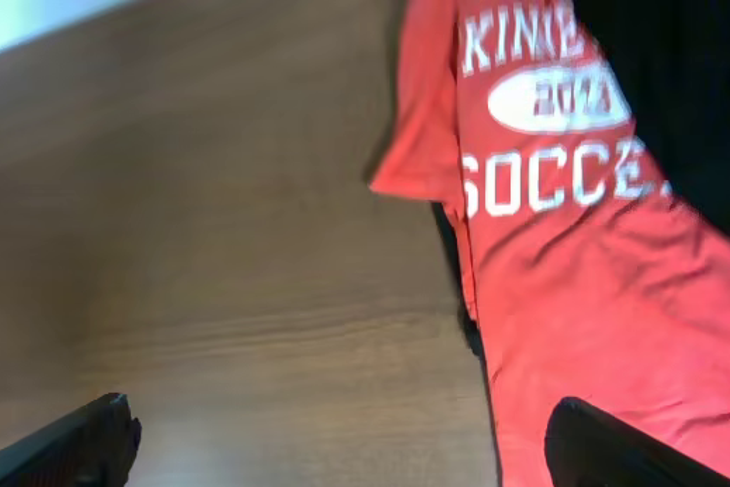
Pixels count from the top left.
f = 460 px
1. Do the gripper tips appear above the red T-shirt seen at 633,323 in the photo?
No.
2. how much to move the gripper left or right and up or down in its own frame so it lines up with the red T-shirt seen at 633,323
9.1 inches right, 5.1 inches down.
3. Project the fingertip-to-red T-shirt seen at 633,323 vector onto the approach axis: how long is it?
Roughly 9.2 inches.
